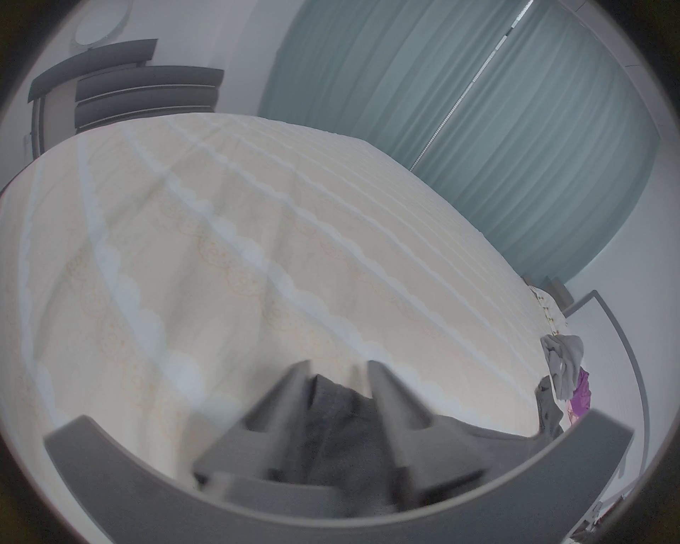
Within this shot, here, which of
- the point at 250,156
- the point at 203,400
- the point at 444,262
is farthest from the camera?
the point at 444,262

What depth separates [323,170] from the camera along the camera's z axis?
10.99 inches

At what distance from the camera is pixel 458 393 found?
0.403 ft

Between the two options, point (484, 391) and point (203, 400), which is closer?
point (203, 400)

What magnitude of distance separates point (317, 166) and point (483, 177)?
4.449 ft

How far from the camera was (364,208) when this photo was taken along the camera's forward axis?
25.1 cm

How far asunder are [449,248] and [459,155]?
1.165 m

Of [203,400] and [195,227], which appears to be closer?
[203,400]

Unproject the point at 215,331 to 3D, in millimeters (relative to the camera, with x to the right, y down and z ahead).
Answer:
(-62, 30, 80)

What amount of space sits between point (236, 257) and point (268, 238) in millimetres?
31

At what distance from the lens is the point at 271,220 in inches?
5.81

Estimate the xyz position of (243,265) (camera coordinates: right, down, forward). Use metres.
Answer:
(-0.061, -0.004, 0.111)

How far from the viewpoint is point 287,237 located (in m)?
0.144

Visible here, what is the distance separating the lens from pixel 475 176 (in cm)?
101.5

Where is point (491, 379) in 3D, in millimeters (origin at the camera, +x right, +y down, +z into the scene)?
(174, 123, 153)

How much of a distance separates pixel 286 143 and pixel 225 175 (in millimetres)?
204

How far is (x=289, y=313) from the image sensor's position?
0.107m

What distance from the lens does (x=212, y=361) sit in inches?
2.80

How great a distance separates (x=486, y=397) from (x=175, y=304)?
0.267 meters

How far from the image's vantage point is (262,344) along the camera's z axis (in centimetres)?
8.9

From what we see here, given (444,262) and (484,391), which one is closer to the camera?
(484,391)

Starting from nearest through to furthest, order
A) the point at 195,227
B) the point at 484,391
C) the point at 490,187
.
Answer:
the point at 195,227 < the point at 484,391 < the point at 490,187

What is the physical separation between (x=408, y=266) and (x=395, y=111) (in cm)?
142.2
